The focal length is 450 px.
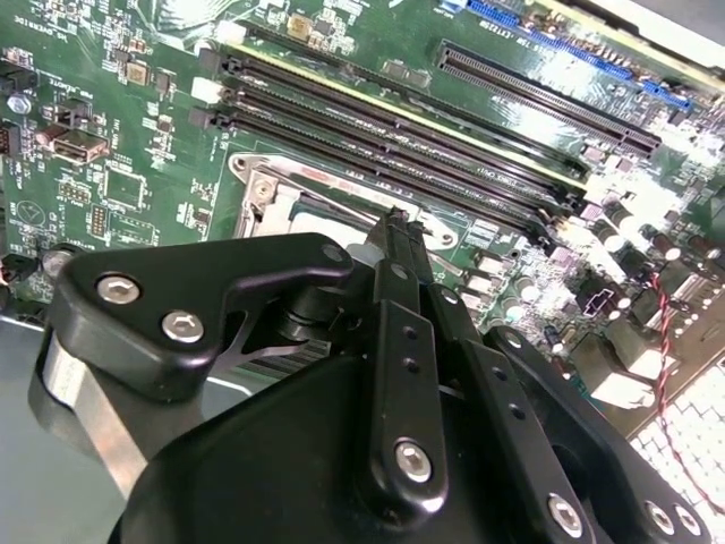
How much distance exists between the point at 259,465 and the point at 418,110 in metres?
0.143

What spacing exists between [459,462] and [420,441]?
1.4cm

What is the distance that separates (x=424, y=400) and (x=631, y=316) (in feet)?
0.593

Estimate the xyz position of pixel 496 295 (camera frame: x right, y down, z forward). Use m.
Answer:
(0.065, 0.012, 0.215)

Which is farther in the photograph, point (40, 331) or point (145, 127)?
point (40, 331)

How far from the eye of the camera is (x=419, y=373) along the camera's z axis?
3.21 inches

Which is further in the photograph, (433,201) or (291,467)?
(433,201)

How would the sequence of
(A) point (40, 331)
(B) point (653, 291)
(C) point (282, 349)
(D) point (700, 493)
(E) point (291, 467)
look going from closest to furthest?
(E) point (291, 467) < (C) point (282, 349) < (D) point (700, 493) < (B) point (653, 291) < (A) point (40, 331)

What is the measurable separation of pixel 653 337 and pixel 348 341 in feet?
0.543

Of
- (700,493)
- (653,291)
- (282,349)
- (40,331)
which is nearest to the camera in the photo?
(282,349)

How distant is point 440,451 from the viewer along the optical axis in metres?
0.067

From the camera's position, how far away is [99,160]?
0.611 feet

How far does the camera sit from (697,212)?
0.189 meters

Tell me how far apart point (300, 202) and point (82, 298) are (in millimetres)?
125

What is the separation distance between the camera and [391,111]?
0.168 meters

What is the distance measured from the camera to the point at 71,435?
7.8cm

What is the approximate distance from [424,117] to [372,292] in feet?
0.293

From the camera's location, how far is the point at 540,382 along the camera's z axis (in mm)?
106

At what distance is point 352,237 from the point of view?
19.2 cm

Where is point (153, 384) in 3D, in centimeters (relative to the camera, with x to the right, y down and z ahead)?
(-3.2, 1.8, 6.8)

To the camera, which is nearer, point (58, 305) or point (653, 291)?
point (58, 305)

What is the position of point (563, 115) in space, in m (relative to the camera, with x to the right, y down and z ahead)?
(0.073, -0.056, 0.162)

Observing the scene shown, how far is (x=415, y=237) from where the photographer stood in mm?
155
